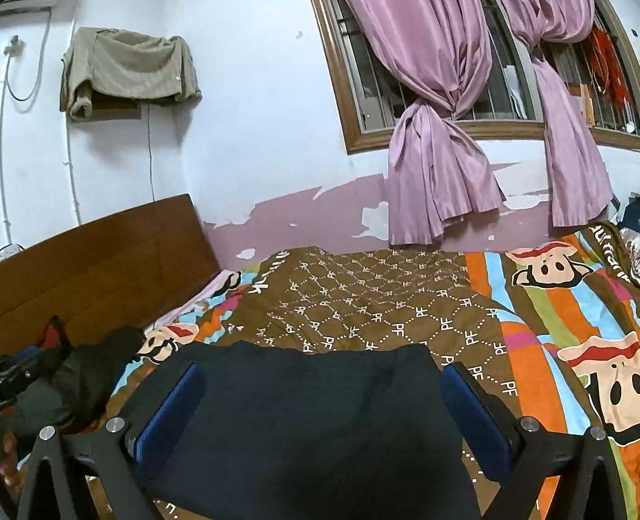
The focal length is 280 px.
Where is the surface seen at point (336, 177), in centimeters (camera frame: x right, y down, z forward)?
(7.4, -36.8, 122.3)

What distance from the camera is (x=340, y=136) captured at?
1.16 m

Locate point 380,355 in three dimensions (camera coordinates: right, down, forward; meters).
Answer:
(0.096, 0.149, 0.424)

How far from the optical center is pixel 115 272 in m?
0.92

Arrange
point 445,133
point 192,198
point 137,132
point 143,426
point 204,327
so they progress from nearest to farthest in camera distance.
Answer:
1. point 143,426
2. point 204,327
3. point 445,133
4. point 137,132
5. point 192,198

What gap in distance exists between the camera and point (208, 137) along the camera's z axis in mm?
1340

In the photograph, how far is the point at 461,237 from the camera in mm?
1110

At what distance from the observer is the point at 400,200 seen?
43.82 inches

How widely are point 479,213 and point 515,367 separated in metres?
0.85

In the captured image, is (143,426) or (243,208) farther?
(243,208)

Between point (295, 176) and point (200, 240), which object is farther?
point (200, 240)

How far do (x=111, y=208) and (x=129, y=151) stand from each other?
0.31 m

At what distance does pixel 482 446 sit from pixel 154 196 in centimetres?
151.1

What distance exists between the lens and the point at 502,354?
0.42 meters

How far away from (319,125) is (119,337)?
116.0 cm

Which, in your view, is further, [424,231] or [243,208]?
[243,208]

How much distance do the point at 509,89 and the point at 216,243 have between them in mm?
1720

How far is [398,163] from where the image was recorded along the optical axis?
3.481 feet

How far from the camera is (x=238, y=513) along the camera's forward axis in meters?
0.21

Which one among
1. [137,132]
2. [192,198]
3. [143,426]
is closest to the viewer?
[143,426]

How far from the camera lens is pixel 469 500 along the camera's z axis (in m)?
0.18

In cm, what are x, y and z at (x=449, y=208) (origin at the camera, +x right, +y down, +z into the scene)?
(49.6, -20.7, 100.5)

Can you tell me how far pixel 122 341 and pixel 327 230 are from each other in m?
0.98
